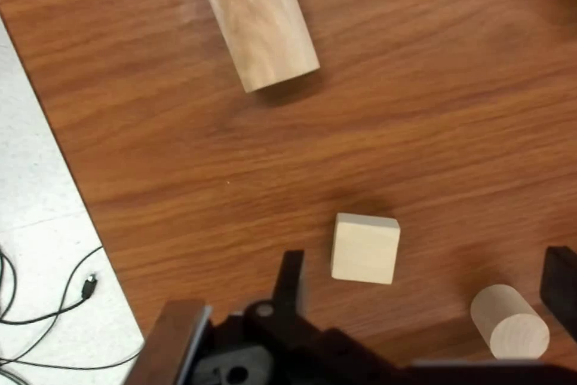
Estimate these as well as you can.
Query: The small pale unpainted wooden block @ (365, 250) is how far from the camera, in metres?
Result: Roughly 0.206 m
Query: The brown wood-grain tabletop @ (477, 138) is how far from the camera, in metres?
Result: Roughly 0.209 m
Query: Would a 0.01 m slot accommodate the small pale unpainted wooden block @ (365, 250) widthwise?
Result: No
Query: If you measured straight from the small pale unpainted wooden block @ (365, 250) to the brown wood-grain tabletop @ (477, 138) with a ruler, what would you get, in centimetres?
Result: Roughly 7.5 cm
